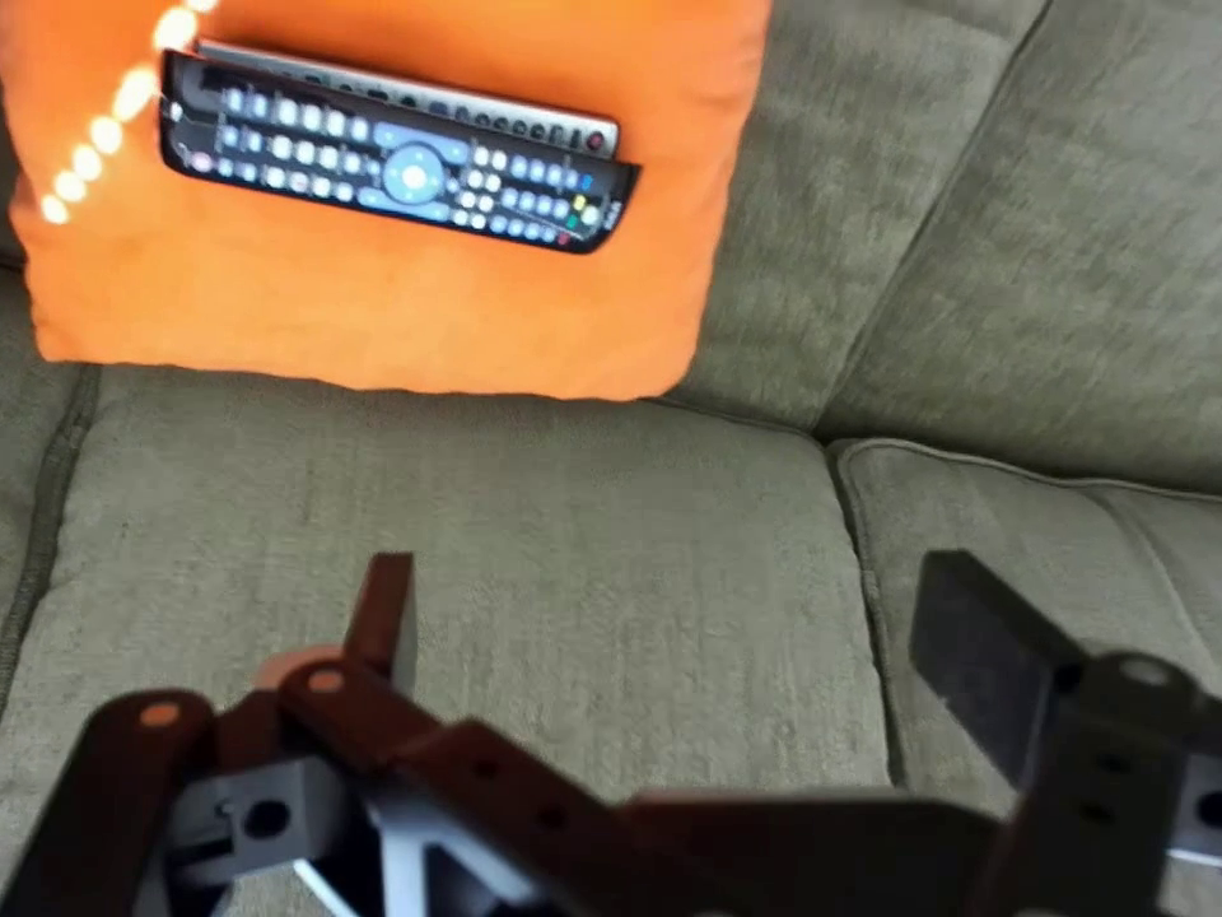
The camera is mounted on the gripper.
If you measured straight from the grey remote control located at (521, 124) to the black remote control located at (399, 158) with a ruler, what would you get? Measure in centimetres. Just the number. Answer: 6.3
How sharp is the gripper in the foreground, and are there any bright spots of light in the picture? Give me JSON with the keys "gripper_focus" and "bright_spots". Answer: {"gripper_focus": "blurry", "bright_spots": true}
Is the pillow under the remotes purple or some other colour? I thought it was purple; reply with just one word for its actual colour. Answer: Orange
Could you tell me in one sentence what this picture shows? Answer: Two remote controls lie on an orange cushion on a greyish-green fabric sofa, with a dark robotic gripper in the foreground.
Does the grey remote control located at (521, 124) or the orange cushion located at (387, 319) sit farther from the camera? Answer: orange cushion
Give the true size of the black remote control located at (399, 158) along its longest axis. Measure in centimetres. Just the number. Answer: 20.3
Ignore everything else; how wide is the black remote control located at (399, 158)? Measure in centimetres. Just the number. Answer: 4.5
